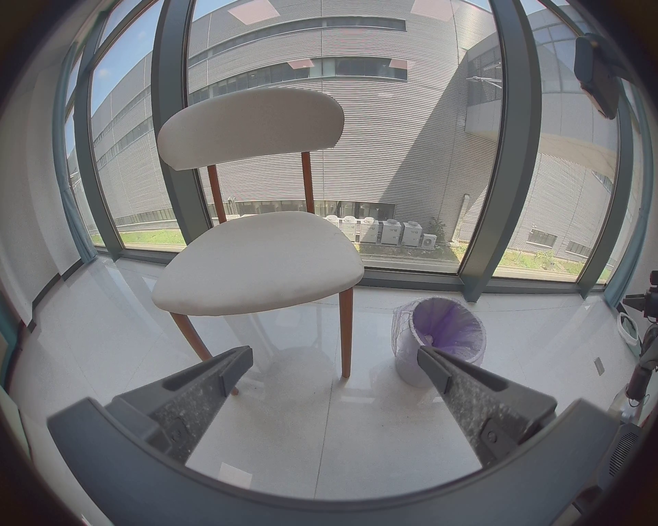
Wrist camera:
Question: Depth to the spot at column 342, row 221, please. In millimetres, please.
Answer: 804 mm.

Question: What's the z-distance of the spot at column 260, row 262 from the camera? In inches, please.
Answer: 11.2 in.

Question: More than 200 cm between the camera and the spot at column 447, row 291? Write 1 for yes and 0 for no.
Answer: 0

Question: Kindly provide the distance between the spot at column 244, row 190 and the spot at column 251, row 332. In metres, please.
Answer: 0.644 m.

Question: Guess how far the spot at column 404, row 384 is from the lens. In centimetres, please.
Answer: 48.6 cm.

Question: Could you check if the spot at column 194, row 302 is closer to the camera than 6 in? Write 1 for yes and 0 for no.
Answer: 0

